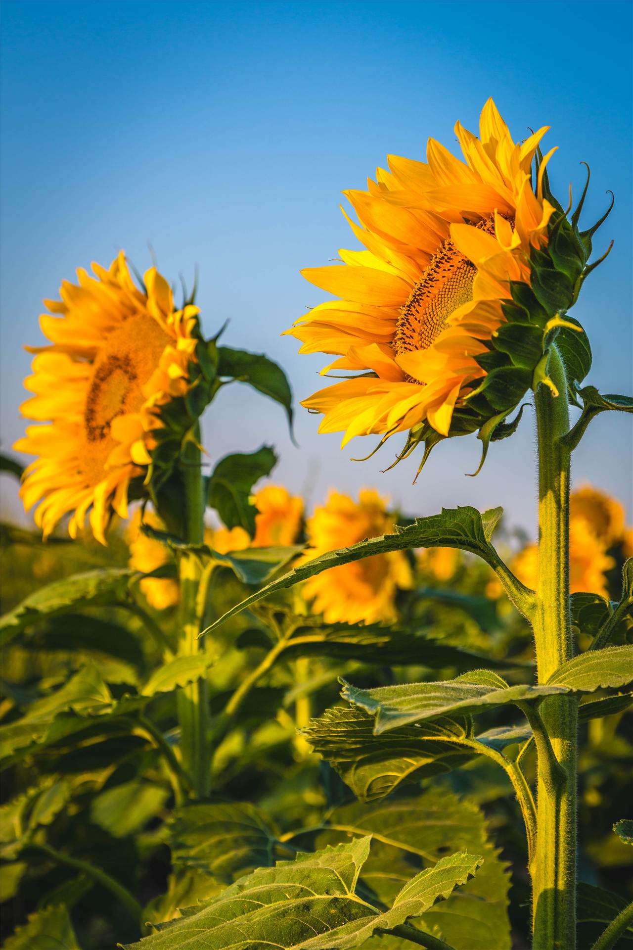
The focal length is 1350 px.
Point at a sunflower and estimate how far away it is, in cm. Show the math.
Position in the image: (425, 281)
Endpoints: (342, 444), (505, 124)
Size in pixels = √((505 - 342)² + (444 - 124)²) = 359 px
Actual size ≈ 21.0 cm
Depth = focal length · actual size / size in pixels = 1350 · 21.0 / 359 = 79.0 cm
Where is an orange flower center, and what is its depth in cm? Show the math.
Position in the image: (118, 385)
Endpoints: (84, 474), (147, 314)
Size in pixels = √((147 - 84)² + (474 - 314)²) = 172 px
Actual size ≈ 14.9 cm
Depth = focal length · actual size / size in pixels = 1350 · 14.9 / 172 = 116.9 cm
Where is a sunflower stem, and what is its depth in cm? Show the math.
Position in the image: (192, 626)
Endpoints: (198, 427), (198, 797)
Size in pixels = 797 - 427 = 370 px
Actual size ≈ 30.3 cm
Depth = focal length · actual size / size in pixels = 1350 · 30.3 / 370 = 110.6 cm
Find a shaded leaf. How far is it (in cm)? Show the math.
Position in the image: (221, 839)
Endpoints: (169, 836), (274, 842)
Size in pixels = √((274 - 169)² + (842 - 836)²) = 105 px
Actual size ≈ 7.6 cm
Depth = focal length · actual size / size in pixels = 1350 · 7.6 / 105 = 97.7 cm
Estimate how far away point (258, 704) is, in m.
1.217
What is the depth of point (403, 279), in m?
0.821
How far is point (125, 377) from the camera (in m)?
1.168
